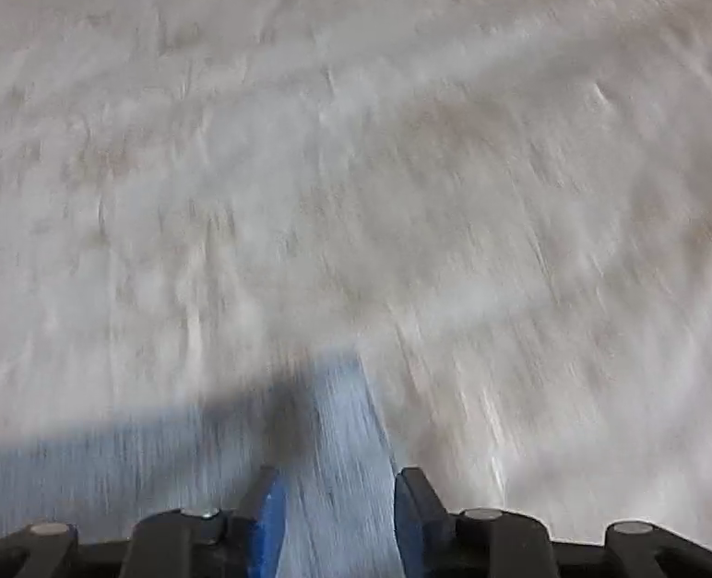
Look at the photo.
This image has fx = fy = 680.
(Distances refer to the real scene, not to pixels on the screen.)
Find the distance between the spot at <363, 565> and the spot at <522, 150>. 0.218 m
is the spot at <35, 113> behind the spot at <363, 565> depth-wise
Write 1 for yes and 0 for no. 1
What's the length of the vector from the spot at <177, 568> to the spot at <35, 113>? 0.460 m
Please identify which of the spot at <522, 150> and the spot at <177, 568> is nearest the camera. The spot at <177, 568>
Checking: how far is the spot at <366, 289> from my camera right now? 0.295 m
